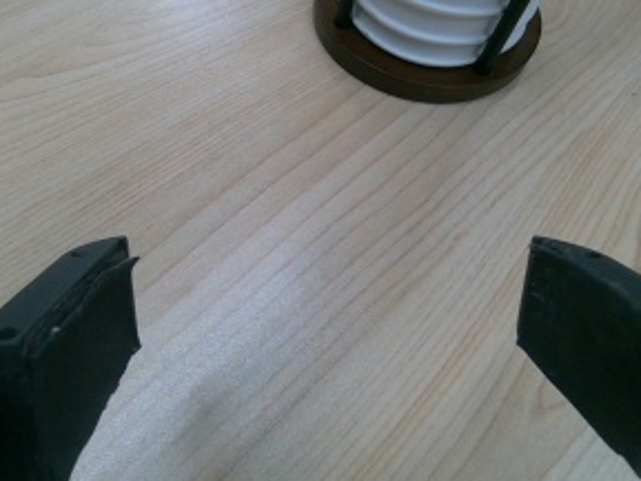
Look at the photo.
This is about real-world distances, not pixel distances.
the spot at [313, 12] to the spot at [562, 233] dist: 6 in
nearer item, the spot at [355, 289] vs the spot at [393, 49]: the spot at [355, 289]
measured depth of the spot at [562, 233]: 8 in
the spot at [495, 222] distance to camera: 8 in
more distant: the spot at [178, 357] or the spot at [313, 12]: the spot at [313, 12]
